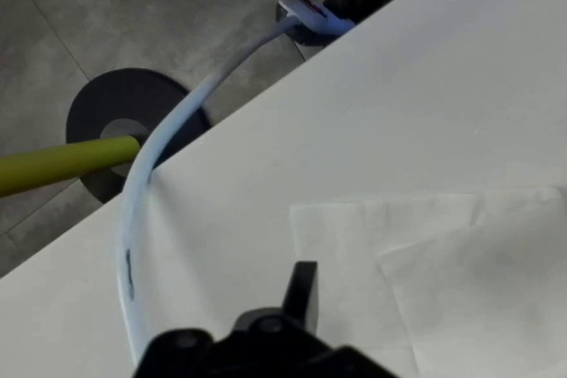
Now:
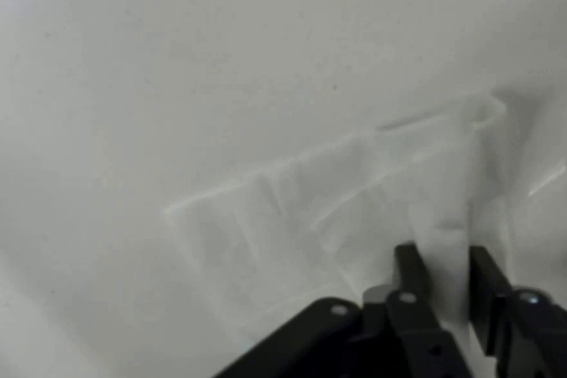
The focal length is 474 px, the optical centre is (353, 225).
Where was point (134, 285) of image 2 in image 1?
hidden
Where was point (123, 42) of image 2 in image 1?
[319, 176]
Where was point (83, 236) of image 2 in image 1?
[260, 287]
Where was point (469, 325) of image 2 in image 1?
moved
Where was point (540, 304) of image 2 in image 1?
on the gripper
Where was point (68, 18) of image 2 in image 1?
[290, 158]
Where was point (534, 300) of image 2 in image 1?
on the gripper
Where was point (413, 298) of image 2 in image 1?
on the gripper
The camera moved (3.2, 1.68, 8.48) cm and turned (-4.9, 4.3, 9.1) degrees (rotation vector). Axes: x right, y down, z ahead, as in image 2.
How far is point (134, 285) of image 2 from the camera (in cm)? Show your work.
In image 1: hidden, so can't triangulate
Depth: about 17.8 cm
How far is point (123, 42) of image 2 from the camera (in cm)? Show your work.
In image 1: (319, 176)
Lens distortion: small
With the camera's turn undone = (319, 176) rotated by (4.9, -4.3, -9.1) degrees = (272, 143)
Shift in x = 272 - 123 = 149 px
Pixels from centre = 272 - 353 = -81 px
Depth = (focal length * move right - pixels from centre * move ahead) / shift = (474 * 3.2 - (-81) * 8.48) / 149 = (1516.8 - (-686.88)) / 149 = 2203.68 / 149 = 14.8 cm
